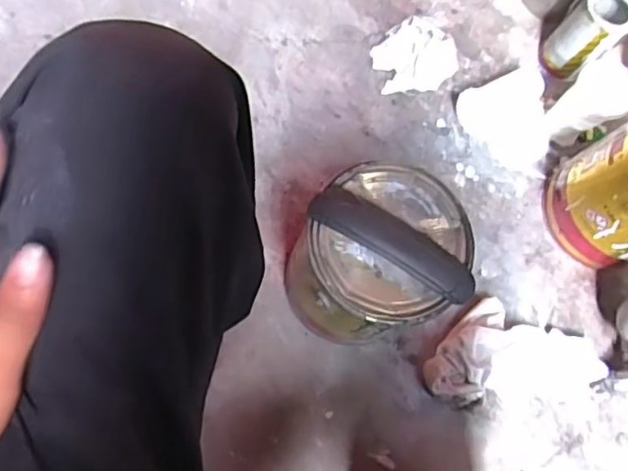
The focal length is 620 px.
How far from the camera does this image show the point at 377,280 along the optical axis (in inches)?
24.22

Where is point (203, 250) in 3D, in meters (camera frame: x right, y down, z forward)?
(-0.058, 0.008, 0.322)

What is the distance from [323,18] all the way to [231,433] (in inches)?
23.30

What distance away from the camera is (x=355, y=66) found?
90.2cm

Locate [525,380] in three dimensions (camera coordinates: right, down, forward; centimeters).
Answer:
(26.8, 18.5, 81.9)

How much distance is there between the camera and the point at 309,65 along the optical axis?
0.896 m

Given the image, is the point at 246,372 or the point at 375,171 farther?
the point at 246,372

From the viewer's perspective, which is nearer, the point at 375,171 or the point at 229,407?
the point at 375,171

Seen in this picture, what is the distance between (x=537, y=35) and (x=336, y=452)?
684mm

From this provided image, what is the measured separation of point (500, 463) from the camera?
799 millimetres

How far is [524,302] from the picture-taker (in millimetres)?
865

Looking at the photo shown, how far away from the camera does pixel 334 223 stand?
61.4 cm

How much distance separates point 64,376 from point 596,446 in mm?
744

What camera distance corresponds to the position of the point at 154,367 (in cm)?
31.4

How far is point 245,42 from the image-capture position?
87.8 cm

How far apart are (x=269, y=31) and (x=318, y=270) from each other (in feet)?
1.459

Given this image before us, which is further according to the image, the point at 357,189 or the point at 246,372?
the point at 246,372

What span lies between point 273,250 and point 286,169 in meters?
0.115

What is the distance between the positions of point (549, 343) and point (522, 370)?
0.176 feet

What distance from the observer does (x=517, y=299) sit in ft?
2.830

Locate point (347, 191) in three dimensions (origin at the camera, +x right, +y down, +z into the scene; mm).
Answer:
(32, -44, 619)

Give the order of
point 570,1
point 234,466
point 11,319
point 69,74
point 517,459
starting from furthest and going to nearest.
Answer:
point 570,1, point 517,459, point 234,466, point 69,74, point 11,319

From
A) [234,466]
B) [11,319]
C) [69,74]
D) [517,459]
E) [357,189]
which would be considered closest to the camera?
[11,319]
